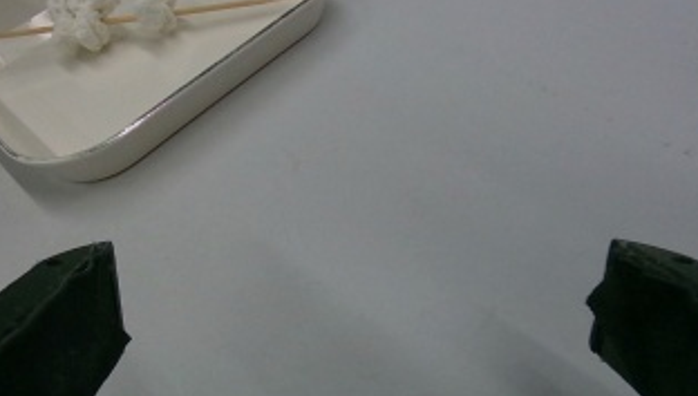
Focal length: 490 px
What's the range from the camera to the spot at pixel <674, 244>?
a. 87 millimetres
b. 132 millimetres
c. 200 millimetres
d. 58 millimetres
b

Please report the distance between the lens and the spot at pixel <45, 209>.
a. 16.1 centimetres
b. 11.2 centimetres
a

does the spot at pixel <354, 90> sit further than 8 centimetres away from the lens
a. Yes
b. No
a

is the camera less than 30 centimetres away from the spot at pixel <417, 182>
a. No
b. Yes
b

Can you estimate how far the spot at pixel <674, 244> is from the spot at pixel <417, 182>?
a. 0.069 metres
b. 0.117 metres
a

